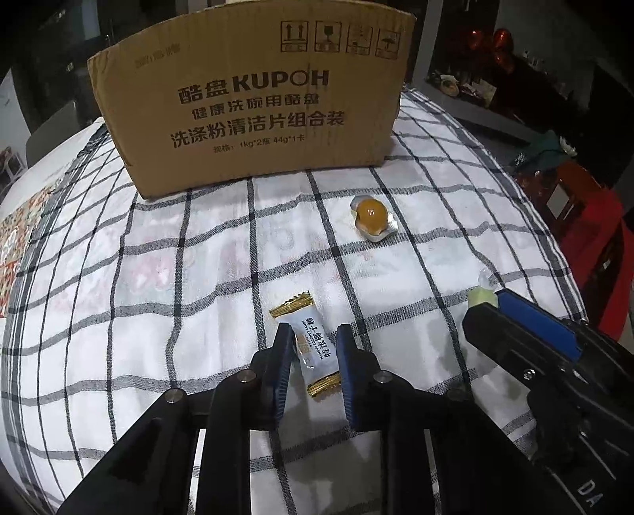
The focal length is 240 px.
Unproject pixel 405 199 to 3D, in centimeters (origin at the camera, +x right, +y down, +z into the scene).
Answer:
(8.0, -6.2, 19.7)

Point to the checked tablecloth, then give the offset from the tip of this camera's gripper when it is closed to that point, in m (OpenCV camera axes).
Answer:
(158, 277), offset (-0.112, -0.029, 0.019)

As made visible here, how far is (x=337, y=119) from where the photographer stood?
16.3 cm

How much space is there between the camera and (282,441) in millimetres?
105

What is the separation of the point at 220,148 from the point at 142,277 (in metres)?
0.115

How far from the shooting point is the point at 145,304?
13.9cm

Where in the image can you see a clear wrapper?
(371, 216)

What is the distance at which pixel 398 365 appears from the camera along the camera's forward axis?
12.7 centimetres

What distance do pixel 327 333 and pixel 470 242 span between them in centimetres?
14.6

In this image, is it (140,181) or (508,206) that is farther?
(508,206)

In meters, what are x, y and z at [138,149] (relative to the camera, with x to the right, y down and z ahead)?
(-0.138, -0.094, 0.137)

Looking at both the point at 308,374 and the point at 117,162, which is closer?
the point at 308,374

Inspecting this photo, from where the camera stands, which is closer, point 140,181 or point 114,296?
point 114,296

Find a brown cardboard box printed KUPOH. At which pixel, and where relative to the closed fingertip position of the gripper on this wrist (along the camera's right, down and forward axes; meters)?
(253, 103), offset (-0.042, -0.151, 0.007)

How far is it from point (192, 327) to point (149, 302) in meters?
0.041

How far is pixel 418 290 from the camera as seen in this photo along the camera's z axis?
0.501 feet

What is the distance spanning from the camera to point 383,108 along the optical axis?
15.7 cm

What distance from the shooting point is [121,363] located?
0.380 feet

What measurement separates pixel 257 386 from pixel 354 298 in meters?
0.089

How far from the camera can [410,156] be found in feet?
0.767
